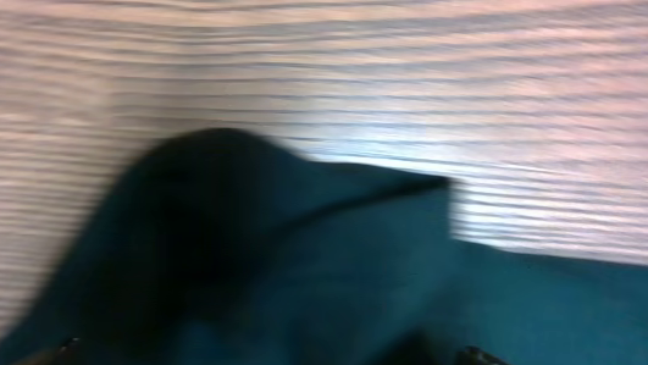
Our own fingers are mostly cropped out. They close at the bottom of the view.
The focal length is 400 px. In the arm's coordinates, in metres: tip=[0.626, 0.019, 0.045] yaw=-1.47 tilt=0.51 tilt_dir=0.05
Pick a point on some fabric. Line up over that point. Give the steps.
Fabric: pixel (267, 291)
Going straight down, the gripper lands at: (264, 323)
Gap right in the image ≈ 0.001 m
Gap up in the image ≈ 0.012 m
Image right, in the arm's axes = (cos(yaw), sin(yaw)) = (cos(-1.47), sin(-1.47)) = (0.101, -0.995)
Image up, in the arm's axes = (-sin(yaw), cos(yaw)) = (0.995, 0.101)
Move = gap right × image right + gap up × image up = 0.001 × (0.101, -0.995) + 0.012 × (0.995, 0.101) = (0.012, 0.000) m
Goal = tip + move = (0.626, 0.019) + (0.012, 0.000) = (0.638, 0.019) m
Distance to move = √(0.012² + 0.000²) = 0.012 m
Lined up before the move (within 0.02 m)? 0.012 < 0.02, so yes
